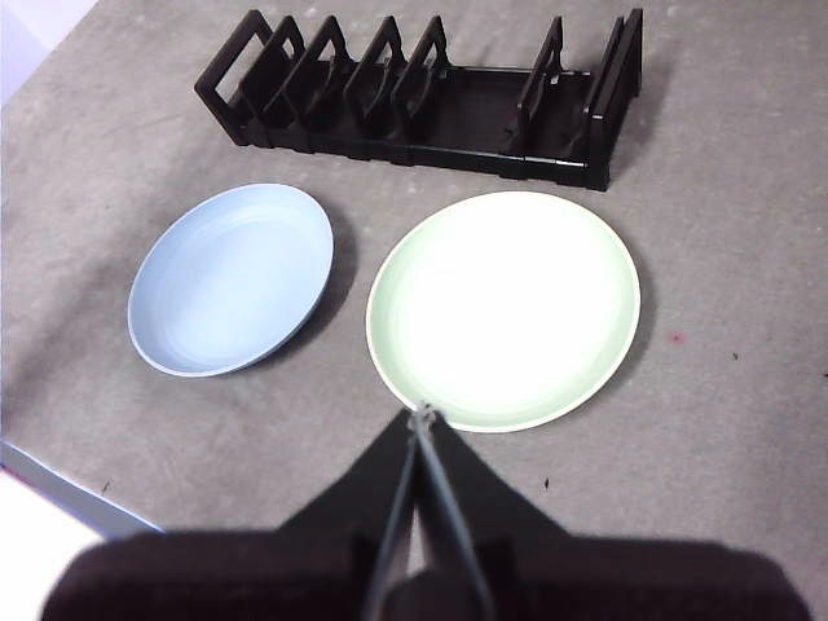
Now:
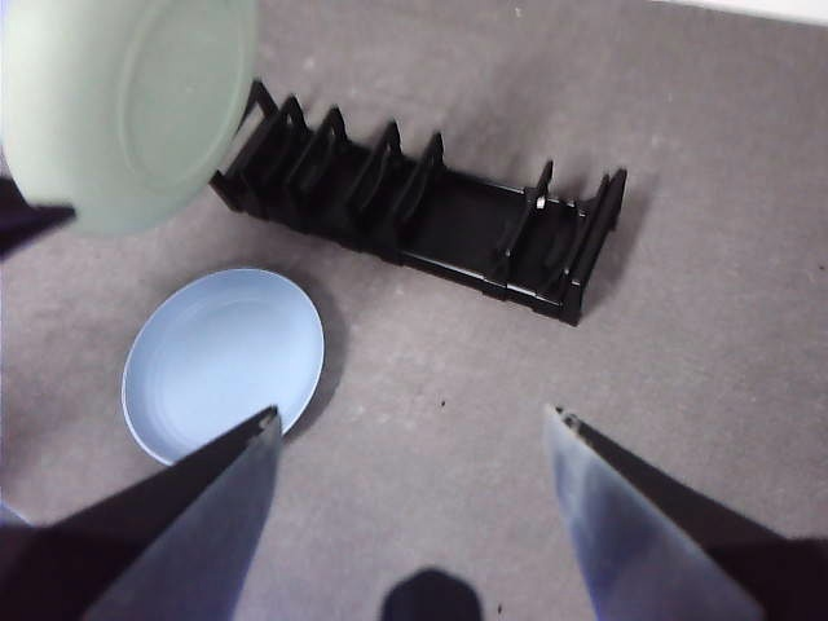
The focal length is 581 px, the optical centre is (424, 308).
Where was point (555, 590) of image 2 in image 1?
[610, 455]
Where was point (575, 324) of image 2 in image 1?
[604, 189]
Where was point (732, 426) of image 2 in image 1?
[798, 259]
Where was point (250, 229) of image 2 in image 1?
[256, 159]
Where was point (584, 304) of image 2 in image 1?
[612, 168]
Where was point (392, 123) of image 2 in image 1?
[390, 17]
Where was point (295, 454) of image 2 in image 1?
[310, 357]
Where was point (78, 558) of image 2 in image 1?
on the gripper
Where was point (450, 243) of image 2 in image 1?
[462, 135]
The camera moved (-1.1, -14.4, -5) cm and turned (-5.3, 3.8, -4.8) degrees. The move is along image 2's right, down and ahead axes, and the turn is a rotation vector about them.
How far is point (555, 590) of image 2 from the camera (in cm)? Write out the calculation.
Same point in image 1: (610, 455)
Lens distortion: small
Corrected for the turn = (610, 455) rotated by (5.3, -3.8, 4.8) degrees = (555, 410)
Disparity in y = 410 - 590 = -180 px
Pixels from centre = 410 - 308 = 102 px
Depth = (focal length * move down - pixels from centre * move ahead) / disparity = (581 * (-14.4) - 102 * (-5)) / (-180) = (-8366.4 - (-510)) / (-180) = -7856.4 / (-180) = 43.6 cm
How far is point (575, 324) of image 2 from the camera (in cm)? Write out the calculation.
Same point in image 1: (604, 189)
Lens distortion: small
Corrected for the turn = (604, 189) rotated by (5.3, -3.8, 4.8) degrees = (578, 149)
Disparity in y = 149 - 324 = -175 px
Pixels from centre = 149 - 308 = -159 px
Depth = (focal length * move down - pixels from centre * move ahead) / disparity = (581 * (-14.4) - (-159) * (-5)) / (-175) = (-8366.4 - 795) / (-175) = -9161.4 / (-175) = 52.4 cm
